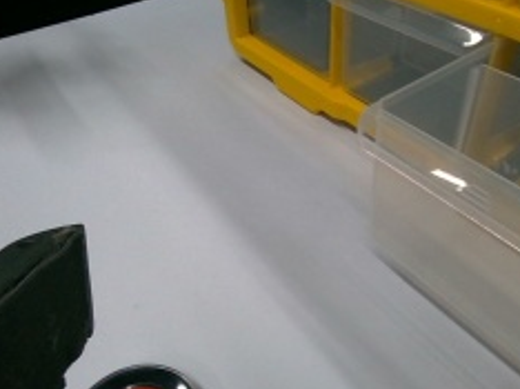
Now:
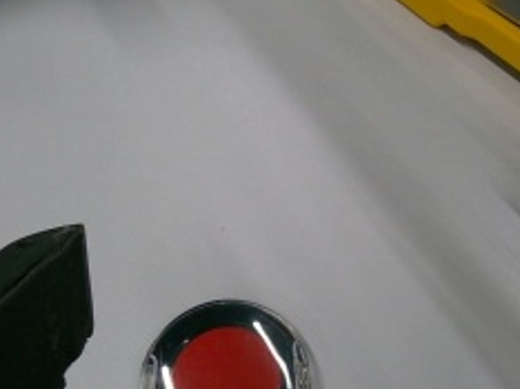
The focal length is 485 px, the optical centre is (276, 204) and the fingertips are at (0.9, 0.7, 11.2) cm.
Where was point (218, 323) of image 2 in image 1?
[128, 387]
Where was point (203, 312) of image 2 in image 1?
[116, 378]
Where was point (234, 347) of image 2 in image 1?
out of view
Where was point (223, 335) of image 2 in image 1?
out of view
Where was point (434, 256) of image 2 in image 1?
[314, 306]
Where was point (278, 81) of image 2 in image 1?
[183, 173]
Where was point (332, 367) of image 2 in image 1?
out of view
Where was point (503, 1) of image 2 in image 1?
[362, 88]
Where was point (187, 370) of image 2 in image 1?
out of view
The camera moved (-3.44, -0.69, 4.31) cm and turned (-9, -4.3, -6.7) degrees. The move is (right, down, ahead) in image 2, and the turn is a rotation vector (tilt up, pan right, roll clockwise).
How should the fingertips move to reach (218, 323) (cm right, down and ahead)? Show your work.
In image 1: (128, 387)
Lens distortion: small
Without the rotation = (128, 387) rotated by (9, 4.3, 6.7) degrees = (158, 287)
Disparity in x = 158 - 218 = -60 px
Pixels from centre = 158 - 276 = -118 px
Depth = (focal length · move right - pixels from centre · move ahead) / disparity = (485 · (-3.44) - (-118) · 4.31) / (-60) = (-1668.4 - (-508.58)) / (-60) = -1159.82 / (-60) = 19.3 cm
Right of the camera = (x - centre x) · depth / focal length = (218 - 276) · 19.3 / 485 = -2.3 cm
Down from the camera = (y - centre y) · depth / focal length = (323 - 204) · 19.3 / 485 = 4.7 cm
Offset = (right, down, depth) - fingertips = (-2.3, 4.7, 19.3) - (0.9, 0.7, 11.2) = (-3.2, 4.0, 8.1) cm
Between the fingers? no
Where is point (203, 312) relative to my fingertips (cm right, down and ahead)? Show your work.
In image 1: (116, 378)
Lens distortion: small
Without the rotation = (116, 378) rotated by (9, 4.3, 6.7) degrees = (147, 277)
Disparity in x = 147 - 203 = -56 px
Pixels from centre = 147 - 276 = -129 px
Depth = (focal length · move right - pixels from centre · move ahead) / disparity = (485 · (-3.44) - (-129) · 4.31) / (-56) = (-1668.4 - (-555.99)) / (-56) = -1112.41 / (-56) = 19.9 cm
Right of the camera = (x - centre x) · depth / focal length = (203 - 276) · 19.9 / 485 = -3.0 cm
Down from the camera = (y - centre y) · depth / focal length = (312 - 204) · 19.9 / 485 = 4.4 cm
Offset = (right, down, depth) - fingertips = (-3.0, 4.4, 19.9) - (0.9, 0.7, 11.2) = (-3.9, 3.7, 8.7) cm
Between the fingers? no
